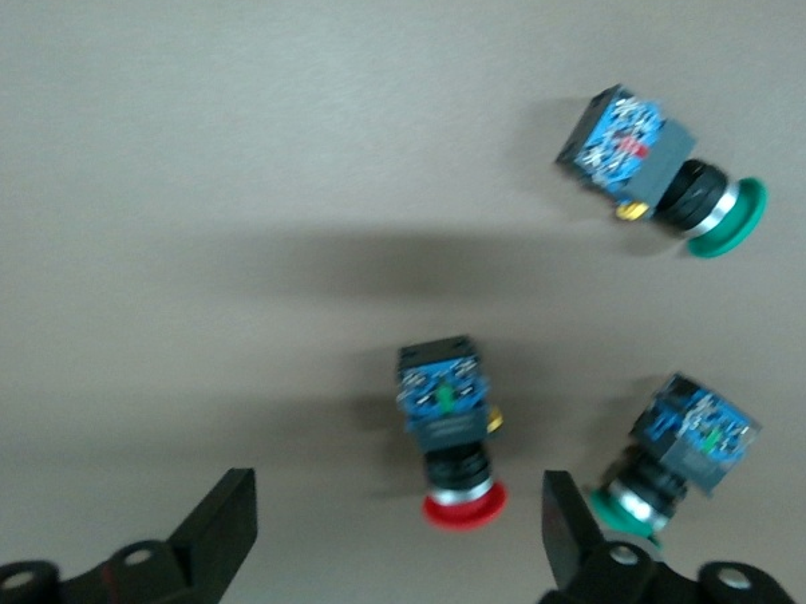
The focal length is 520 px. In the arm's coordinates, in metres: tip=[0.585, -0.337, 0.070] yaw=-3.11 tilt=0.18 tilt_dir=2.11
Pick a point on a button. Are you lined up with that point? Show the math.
Button: pixel (450, 431)
Where the gripper would land: (395, 382)
Error right in the picture ≈ 0.022 m
Error up in the picture ≈ -0.011 m
Picture right, in the arm's axes = (cos(yaw), sin(yaw)) = (cos(-3.11), sin(-3.11)) = (-1.000, -0.032)
Picture up, in the arm's axes = (-sin(yaw), cos(yaw)) = (0.032, -1.000)
Move = error right * picture right + error up * picture up = 0.022 * (-1.000, -0.032) + (-0.011) * (0.032, -1.000) = (-0.022, 0.010) m
Goal = tip + move = (0.585, -0.337) + (-0.022, 0.010) = (0.563, -0.327) m
Length of the move = sqrt((-0.022)^2 + 0.010^2) = 0.024 m
Lined up (within 0.02 m)? 0.024 >= 0.02, so no
